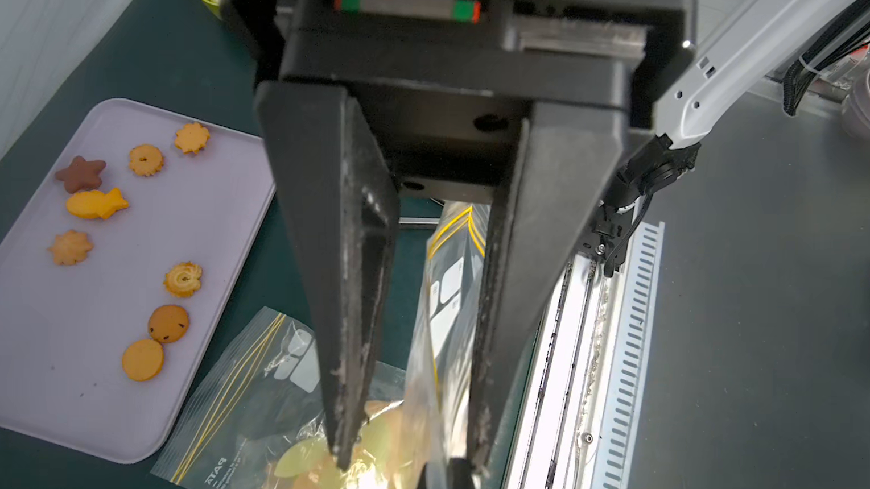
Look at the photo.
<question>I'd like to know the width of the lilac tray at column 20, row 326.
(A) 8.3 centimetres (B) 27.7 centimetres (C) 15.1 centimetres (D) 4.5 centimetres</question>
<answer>B</answer>
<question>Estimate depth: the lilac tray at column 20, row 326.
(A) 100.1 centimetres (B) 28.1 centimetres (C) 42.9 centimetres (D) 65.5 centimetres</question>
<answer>C</answer>
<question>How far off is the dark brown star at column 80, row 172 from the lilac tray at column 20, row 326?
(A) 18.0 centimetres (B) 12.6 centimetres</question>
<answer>A</answer>
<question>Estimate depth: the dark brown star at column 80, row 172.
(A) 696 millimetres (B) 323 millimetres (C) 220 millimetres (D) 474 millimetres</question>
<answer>D</answer>
